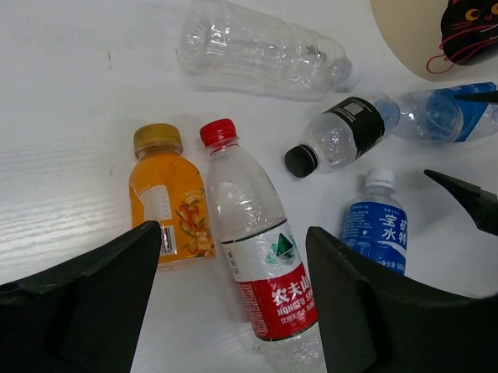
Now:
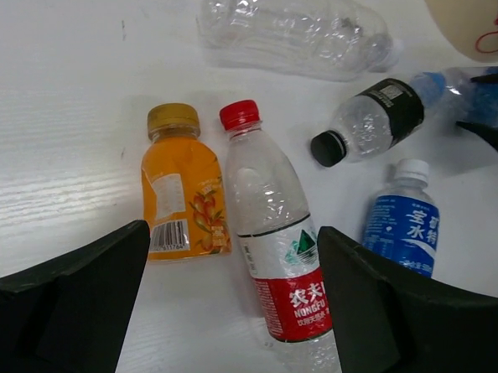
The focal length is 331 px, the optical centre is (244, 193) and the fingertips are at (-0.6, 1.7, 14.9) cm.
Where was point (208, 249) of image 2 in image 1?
[194, 252]
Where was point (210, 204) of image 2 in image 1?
[194, 212]
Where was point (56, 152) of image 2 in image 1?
[48, 172]
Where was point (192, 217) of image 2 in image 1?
[178, 223]
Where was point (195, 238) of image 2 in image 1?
[182, 242]
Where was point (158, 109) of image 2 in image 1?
[143, 129]
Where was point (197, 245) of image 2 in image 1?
[183, 248]
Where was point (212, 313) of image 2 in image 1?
[200, 318]
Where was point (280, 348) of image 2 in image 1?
[266, 349]
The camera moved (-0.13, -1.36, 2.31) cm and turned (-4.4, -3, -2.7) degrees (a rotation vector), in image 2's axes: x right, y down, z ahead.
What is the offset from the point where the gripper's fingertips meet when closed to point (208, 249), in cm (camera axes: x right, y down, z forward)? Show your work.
Same point in image 1: (194, 252)
Lens distortion: small
Without the rotation = (194, 252) rotated by (4.4, 3, 2.7) degrees = (210, 224)
Shift in y = 224 − 249 = -25 px
Pixels from centre = 224 − 193 = 31 px
Depth = (focal length × move down − pixels from centre × move ahead) ÷ shift = (331 × (-1.36) − 31 × 2.31) ÷ (-25) = (-450.16 − 71.61) ÷ (-25) = -521.77 ÷ (-25) = 20.9 cm
Right of the camera = (x − centre x) × depth ÷ focal length = (208 − 244) × 20.9 ÷ 331 = -2.3 cm
Down from the camera = (y − centre y) × depth ÷ focal length = (249 − 193) × 20.9 ÷ 331 = 3.5 cm
Offset = (right, down, depth) − fingertips = (-2.3, 3.5, 20.9) − (-0.6, 1.7, 14.9) = (-1.7, 1.8, 6.0) cm
Between the fingers? no
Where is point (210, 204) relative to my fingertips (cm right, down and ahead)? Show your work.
Same point in image 1: (194, 212)
Lens distortion: small
Without the rotation = (194, 212) rotated by (4.4, 3, 2.7) degrees = (211, 185)
Shift in y = 185 − 204 = -19 px
Pixels from centre = 185 − 193 = -8 px
Depth = (focal length × move down − pixels from centre × move ahead) ÷ shift = (331 × (-1.36) − (-8) × 2.31) ÷ (-19) = (-450.16 − (-18.48)) ÷ (-19) = -431.68 ÷ (-19) = 22.7 cm
Right of the camera = (x − centre x) × depth ÷ focal length = (210 − 244) × 22.7 ÷ 331 = -2.3 cm
Down from the camera = (y − centre y) × depth ÷ focal length = (204 − 193) × 22.7 ÷ 331 = 0.8 cm
Offset = (right, down, depth) − fingertips = (-2.3, 0.8, 22.7) − (-0.6, 1.7, 14.9) = (-1.7, -0.9, 7.8) cm
Between the fingers? no
